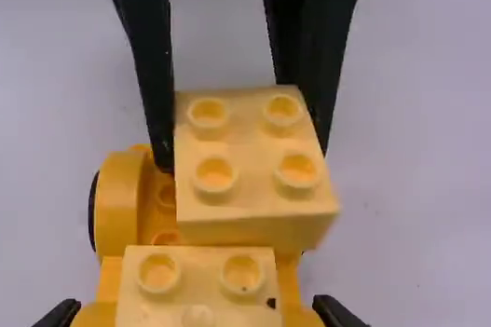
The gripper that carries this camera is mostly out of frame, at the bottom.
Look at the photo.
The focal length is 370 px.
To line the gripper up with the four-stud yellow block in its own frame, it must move 4.3 cm up.
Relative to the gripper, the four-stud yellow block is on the right.
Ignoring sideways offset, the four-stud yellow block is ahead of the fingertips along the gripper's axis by 0.6 cm.
